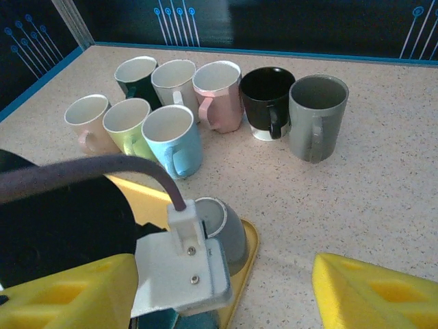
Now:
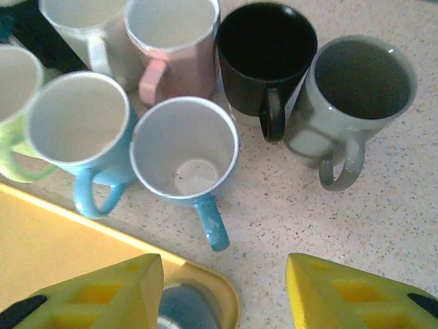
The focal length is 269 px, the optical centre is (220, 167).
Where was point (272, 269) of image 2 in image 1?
[282, 221]
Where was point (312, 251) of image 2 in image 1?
[310, 209]
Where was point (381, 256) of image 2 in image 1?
[361, 211]
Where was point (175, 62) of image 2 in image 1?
[217, 97]
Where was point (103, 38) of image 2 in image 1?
[180, 90]
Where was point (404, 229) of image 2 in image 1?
[377, 194]
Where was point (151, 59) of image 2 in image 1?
[205, 97]
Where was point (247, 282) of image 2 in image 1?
[265, 229]
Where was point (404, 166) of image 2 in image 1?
[375, 157]
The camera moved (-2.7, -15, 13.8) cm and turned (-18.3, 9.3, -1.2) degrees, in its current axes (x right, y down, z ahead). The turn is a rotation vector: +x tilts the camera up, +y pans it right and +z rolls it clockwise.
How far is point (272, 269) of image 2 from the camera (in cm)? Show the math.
In image 1: (282, 221)
Lens distortion: small
Without the rotation = (282, 221) rotated by (18.3, -9.3, 1.2) degrees = (236, 135)
Disparity in y = 135 - 269 = -134 px
Pixels from centre = 135 - 167 = -32 px
Depth = (focal length * move down - pixels from centre * move ahead) / disparity = (269 * (-15) - (-32) * 13.8) / (-134) = (-4035 - (-441.6)) / (-134) = -3593.4 / (-134) = 26.8 cm
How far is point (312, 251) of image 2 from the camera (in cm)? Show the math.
In image 1: (310, 209)
Lens distortion: small
Without the rotation = (310, 209) rotated by (18.3, -9.3, 1.2) degrees = (263, 124)
Disparity in y = 124 - 251 = -127 px
Pixels from centre = 124 - 167 = -43 px
Depth = (focal length * move down - pixels from centre * move ahead) / disparity = (269 * (-15) - (-43) * 13.8) / (-127) = (-4035 - (-593.4)) / (-127) = -3441.6 / (-127) = 27.1 cm
